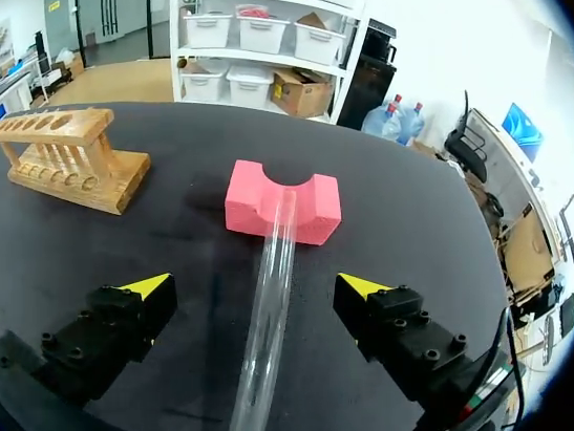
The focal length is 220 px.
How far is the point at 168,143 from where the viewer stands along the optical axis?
8.42 inches

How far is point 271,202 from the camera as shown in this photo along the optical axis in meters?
0.16

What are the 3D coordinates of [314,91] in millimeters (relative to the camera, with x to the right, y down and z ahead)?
(198, -806, 1290)

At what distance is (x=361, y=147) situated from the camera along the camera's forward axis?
0.29 metres

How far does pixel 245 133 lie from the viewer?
0.817 feet

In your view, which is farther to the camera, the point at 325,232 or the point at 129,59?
the point at 129,59

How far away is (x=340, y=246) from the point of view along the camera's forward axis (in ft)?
0.61

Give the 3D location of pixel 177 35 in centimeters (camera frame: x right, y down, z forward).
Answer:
(-64.3, -111.2, 90.0)

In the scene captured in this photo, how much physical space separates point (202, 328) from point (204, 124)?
23.0 cm

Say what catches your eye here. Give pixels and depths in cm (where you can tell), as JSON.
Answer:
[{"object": "wooden rack", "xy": [67, 160]}, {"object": "pink foam block", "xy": [246, 203], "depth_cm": 14.4}, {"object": "test tube", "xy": [266, 310]}]

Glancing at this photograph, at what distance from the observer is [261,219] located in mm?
155

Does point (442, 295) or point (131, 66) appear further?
point (131, 66)

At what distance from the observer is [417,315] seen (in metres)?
0.07

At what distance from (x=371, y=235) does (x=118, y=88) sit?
2.83 m

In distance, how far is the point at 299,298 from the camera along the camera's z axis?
6.04 inches

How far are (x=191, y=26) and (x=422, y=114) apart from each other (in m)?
2.17

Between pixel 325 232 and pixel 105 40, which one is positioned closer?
pixel 325 232

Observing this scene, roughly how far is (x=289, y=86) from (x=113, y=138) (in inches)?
52.42
